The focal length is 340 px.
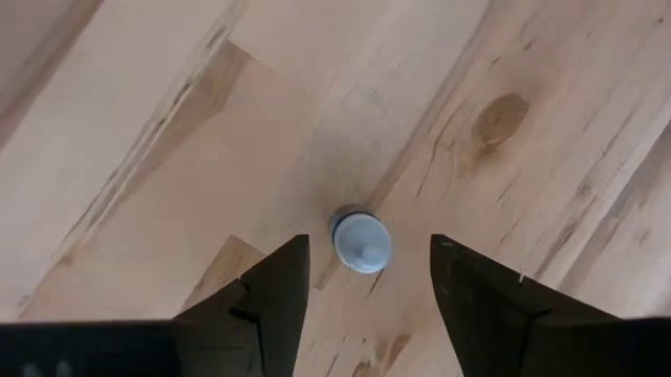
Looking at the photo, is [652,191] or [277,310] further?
[652,191]

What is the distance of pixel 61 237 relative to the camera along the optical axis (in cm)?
13.5

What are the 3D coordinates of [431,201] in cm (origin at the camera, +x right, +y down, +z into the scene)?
(4.0, 0.5, 14.8)

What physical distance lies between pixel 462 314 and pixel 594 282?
11.5 centimetres

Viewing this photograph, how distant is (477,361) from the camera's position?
7.6 centimetres

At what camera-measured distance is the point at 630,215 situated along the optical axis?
0.156m

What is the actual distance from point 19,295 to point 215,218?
8.3cm

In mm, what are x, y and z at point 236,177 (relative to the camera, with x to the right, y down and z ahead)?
(-43, -5, 140)

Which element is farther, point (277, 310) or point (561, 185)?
point (561, 185)

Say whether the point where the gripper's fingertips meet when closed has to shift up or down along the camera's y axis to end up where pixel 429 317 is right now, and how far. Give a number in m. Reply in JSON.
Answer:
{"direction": "down", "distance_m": 0.038}

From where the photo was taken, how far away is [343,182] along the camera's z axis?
14.4cm

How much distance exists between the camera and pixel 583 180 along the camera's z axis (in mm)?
154

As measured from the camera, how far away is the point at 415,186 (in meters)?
0.147

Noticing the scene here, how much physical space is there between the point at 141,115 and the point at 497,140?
15.0 centimetres

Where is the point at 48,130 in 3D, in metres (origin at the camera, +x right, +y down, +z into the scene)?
(-0.117, -0.024, 0.135)

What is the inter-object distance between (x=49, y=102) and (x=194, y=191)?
6.6 cm

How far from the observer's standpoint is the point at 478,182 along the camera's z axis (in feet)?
0.489

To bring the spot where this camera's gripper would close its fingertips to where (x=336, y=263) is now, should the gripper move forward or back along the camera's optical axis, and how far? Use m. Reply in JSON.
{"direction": "forward", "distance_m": 0.036}

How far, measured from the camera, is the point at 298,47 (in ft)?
0.462

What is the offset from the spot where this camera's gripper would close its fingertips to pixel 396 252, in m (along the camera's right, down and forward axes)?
(0.014, 0.009, 0.038)

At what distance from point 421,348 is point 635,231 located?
4.46 inches

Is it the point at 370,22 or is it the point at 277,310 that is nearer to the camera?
the point at 277,310

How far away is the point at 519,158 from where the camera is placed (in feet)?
0.494

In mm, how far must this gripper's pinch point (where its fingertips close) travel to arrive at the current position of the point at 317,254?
41

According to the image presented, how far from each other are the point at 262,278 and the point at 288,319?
0.041 ft
